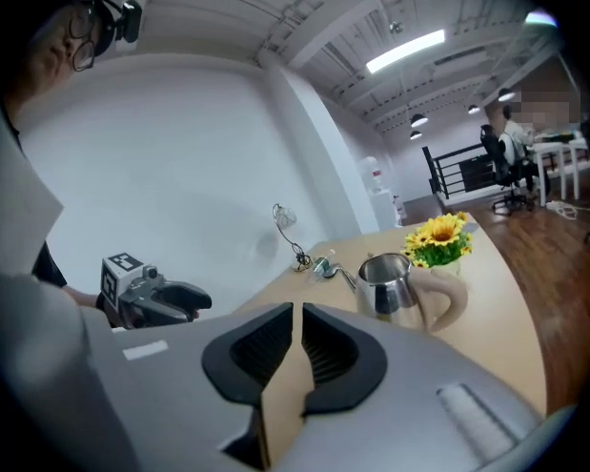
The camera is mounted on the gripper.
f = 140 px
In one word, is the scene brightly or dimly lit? Brightly
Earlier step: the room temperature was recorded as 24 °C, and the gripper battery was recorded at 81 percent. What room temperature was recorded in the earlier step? The recorded room temperature was 24 °C.
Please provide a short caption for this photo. Gripper facing a table with assorted items
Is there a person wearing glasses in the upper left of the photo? Yes, there is.
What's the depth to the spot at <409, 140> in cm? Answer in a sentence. Its depth is about 353.9cm.
